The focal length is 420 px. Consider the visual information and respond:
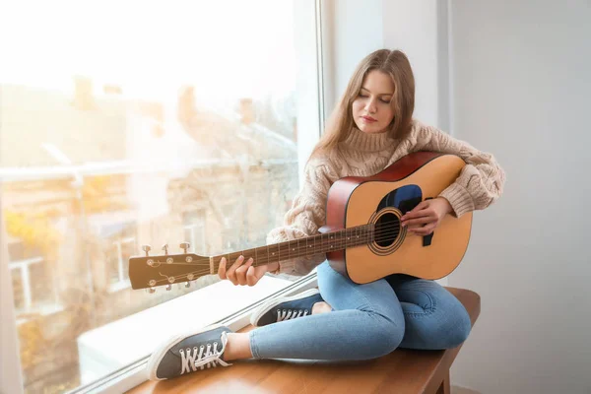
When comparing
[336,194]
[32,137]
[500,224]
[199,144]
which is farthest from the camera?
[500,224]

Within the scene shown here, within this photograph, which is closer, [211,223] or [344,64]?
[211,223]

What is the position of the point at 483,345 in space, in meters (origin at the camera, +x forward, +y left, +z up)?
(1.71, -0.76, -0.60)

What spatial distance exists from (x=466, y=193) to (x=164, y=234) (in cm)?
86

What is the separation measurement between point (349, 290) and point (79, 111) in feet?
2.61

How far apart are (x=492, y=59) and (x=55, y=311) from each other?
160cm

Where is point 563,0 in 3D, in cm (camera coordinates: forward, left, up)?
(143, -90, 66)

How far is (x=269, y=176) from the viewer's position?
1562mm

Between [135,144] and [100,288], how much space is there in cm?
37

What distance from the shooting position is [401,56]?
121 centimetres

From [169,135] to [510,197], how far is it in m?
1.25

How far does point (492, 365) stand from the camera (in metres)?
1.70

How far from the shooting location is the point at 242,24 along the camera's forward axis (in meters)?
1.40

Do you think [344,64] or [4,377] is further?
[344,64]

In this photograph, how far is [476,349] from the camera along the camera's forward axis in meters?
1.73

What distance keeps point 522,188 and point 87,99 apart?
1.47m

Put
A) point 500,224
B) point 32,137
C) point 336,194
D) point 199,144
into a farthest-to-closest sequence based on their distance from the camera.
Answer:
point 500,224 > point 199,144 > point 336,194 > point 32,137

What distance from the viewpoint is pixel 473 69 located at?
1.60 metres

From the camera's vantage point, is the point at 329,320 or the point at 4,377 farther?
the point at 329,320

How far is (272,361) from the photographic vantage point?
3.57ft

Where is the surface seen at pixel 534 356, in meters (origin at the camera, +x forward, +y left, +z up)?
(1.62, -0.91, -0.61)

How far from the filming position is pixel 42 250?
3.02 feet

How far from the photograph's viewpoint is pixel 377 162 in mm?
1251
